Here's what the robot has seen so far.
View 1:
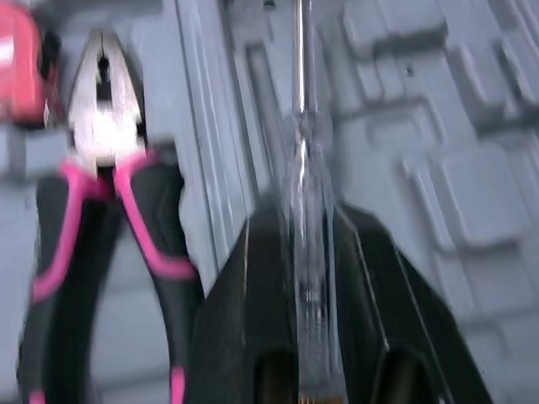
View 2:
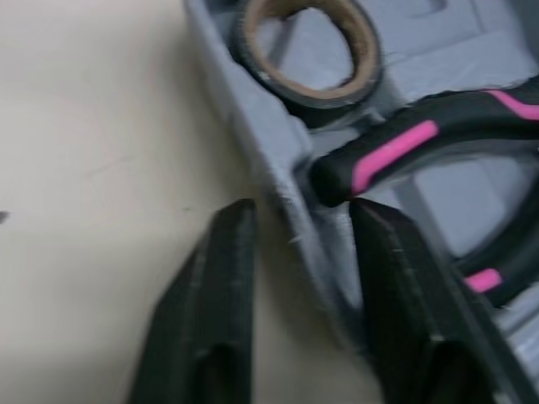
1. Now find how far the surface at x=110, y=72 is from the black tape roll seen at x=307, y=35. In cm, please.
5.4 cm.
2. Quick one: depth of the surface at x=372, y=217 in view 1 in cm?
8.3 cm.
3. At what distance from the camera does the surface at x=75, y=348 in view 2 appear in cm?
9.4 cm.
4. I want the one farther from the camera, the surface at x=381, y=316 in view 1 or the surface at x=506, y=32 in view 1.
The surface at x=506, y=32 in view 1.
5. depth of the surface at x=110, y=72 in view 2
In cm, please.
11.0 cm.
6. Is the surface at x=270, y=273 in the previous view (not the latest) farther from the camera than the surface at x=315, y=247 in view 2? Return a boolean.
False
